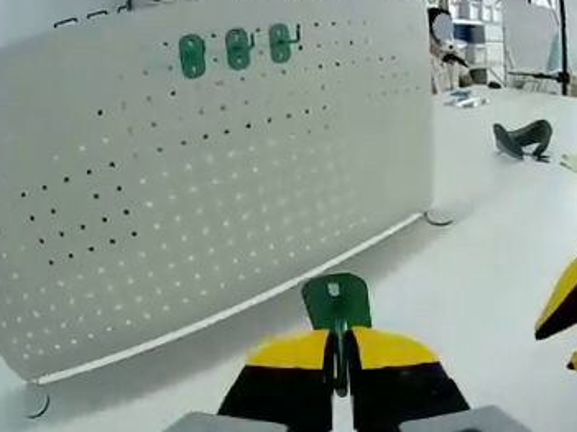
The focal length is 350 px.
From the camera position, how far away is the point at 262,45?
34.3 centimetres

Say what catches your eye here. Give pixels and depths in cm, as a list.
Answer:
- white table (487, 275): 41.7 cm

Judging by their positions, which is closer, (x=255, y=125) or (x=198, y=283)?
(x=255, y=125)

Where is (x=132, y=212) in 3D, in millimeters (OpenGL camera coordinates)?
(-164, -1, -339)

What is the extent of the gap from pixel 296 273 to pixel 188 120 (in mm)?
256

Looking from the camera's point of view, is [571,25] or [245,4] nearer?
[245,4]

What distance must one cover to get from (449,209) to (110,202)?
54.8cm

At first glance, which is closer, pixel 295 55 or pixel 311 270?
pixel 295 55

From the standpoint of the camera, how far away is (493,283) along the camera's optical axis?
0.400 metres

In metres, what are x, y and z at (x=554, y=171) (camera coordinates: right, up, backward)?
(0.620, 0.084, -0.636)

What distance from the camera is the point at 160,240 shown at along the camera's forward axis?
36.5cm

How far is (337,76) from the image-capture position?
0.405 meters

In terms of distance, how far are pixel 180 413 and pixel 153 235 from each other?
193 mm

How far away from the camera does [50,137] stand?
0.269 m

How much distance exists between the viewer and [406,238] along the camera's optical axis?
538 mm

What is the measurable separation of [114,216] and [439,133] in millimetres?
977

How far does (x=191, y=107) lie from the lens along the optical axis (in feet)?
1.091

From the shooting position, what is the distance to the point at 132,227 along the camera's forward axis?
344 mm
